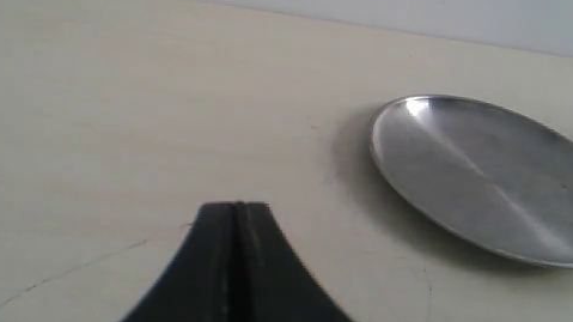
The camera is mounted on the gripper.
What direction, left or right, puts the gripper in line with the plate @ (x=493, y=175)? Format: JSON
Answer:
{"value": "right"}
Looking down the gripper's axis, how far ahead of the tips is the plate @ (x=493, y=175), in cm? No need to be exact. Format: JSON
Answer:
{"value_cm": 33}
